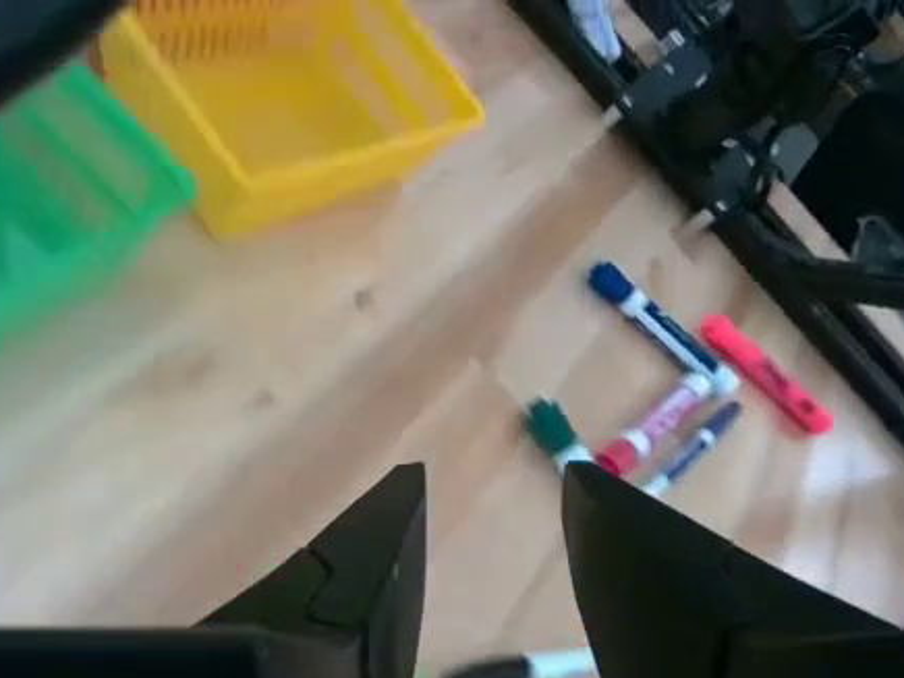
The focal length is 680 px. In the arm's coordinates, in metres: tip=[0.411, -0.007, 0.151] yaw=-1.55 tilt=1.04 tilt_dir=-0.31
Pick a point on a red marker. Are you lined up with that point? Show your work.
Red marker: at (728, 341)
Going straight down, the gripper lands at: (242, 671)
Gap right in the image ≈ 0.289 m
Gap up in the image ≈ 0.235 m
Image right, in the arm's axes = (cos(yaw), sin(yaw)) = (cos(-1.55), sin(-1.55)) = (0.021, -1.000)
Image up, in the arm's axes = (-sin(yaw), cos(yaw)) = (1.000, 0.021)
Move = gap right × image right + gap up × image up = 0.289 × (0.021, -1.000) + 0.235 × (1.000, 0.021) = (0.241, -0.284) m
New position = tip + move = (0.411, -0.007) + (0.241, -0.284) = (0.652, -0.291) m
Length of the move = √(0.241² + (-0.284)²) = 0.372 m
Lined up (within 0.02 m)? 0.372 ≥ 0.02, so no
